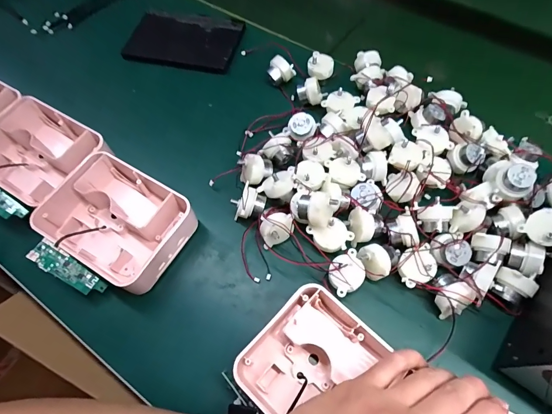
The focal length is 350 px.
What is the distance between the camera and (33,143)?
37.7 cm

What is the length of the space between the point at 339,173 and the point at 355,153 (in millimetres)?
29

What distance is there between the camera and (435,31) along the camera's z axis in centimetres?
52.3

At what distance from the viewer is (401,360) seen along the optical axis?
24.8 cm

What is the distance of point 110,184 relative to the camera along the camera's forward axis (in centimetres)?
38.6

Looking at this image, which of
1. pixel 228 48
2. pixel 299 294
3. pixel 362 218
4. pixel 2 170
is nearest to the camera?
pixel 299 294

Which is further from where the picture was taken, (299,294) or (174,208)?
(174,208)

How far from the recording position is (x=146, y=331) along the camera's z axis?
33.7cm

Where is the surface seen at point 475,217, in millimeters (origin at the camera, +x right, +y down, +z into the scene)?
(184, 10, 319)

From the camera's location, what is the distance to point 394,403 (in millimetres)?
225

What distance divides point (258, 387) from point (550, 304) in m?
0.249

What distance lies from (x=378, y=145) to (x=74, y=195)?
31.5 centimetres

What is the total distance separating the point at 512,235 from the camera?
0.324m

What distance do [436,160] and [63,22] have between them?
21.22 inches

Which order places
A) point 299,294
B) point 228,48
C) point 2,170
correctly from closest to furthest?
point 299,294 → point 2,170 → point 228,48

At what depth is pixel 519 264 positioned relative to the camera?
31.5 centimetres

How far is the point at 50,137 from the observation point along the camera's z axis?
16.31 inches

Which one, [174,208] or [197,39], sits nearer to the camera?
[174,208]

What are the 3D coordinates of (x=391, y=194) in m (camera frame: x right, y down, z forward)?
(0.115, -0.013, 0.347)

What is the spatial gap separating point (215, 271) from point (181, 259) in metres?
0.040

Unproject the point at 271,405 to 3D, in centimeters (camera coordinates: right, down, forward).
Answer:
(-0.3, 16.2, 28.4)

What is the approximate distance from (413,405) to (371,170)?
21.2 cm

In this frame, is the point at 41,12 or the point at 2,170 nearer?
the point at 2,170
